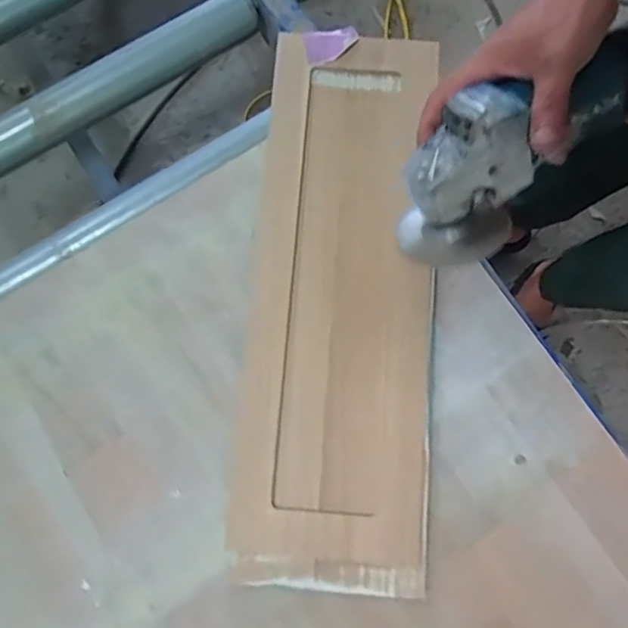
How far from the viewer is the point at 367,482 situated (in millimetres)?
546

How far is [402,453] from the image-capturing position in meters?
0.556

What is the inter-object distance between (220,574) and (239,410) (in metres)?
0.154

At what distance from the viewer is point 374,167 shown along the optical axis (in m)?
0.598

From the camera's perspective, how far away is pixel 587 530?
0.545m

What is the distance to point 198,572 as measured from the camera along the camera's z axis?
1.772ft

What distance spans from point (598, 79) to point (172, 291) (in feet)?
1.391

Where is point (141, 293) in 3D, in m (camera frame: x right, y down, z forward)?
(-0.182, -0.022, 0.603)

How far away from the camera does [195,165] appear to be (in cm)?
64.9

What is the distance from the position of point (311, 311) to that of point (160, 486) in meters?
0.227

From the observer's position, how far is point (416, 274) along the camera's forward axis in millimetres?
581

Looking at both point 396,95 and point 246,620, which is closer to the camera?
point 246,620

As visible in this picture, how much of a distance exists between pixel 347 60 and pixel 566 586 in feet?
1.899

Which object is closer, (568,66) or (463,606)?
(568,66)

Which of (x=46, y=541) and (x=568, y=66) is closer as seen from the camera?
(x=568, y=66)

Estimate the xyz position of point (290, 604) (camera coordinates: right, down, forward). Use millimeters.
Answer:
(-23, 276, 542)

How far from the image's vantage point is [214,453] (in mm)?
555

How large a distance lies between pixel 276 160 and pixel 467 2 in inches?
39.83

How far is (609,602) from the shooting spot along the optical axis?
1.767ft

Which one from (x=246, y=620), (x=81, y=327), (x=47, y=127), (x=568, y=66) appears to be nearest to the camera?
(x=568, y=66)

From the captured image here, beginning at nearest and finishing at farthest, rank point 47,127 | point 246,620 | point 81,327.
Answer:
point 246,620 < point 81,327 < point 47,127

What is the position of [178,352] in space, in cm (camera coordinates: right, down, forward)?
(-13.8, 3.9, 58.4)

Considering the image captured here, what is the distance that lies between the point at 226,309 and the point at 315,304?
94mm
